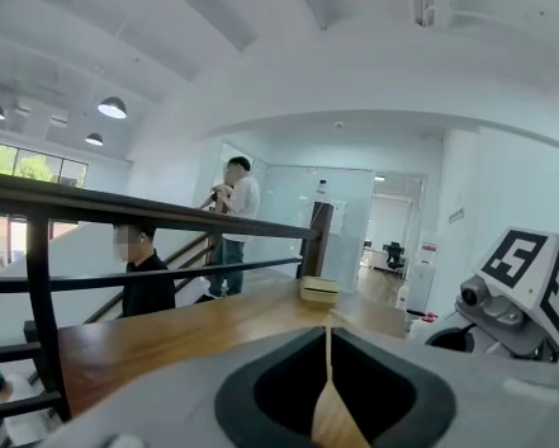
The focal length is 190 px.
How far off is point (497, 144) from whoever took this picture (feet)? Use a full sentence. Seen from the camera, point (497, 144) lies at a depth of 2.6 feet.
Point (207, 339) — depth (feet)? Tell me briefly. By my estimate, point (207, 339) is 1.3 feet from the camera.
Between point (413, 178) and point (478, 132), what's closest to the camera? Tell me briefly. Depth-wise, of point (413, 178) and point (478, 132), the nearer is point (478, 132).
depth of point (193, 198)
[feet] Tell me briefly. By my estimate, point (193, 198) is 9.9 feet from the camera.
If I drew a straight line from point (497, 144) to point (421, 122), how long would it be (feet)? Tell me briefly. Between point (497, 144) and point (421, 122), the distance is 2.2 feet.
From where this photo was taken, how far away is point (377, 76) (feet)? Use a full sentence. From the viewpoint of this photo, point (377, 76) is 4.4 feet away.
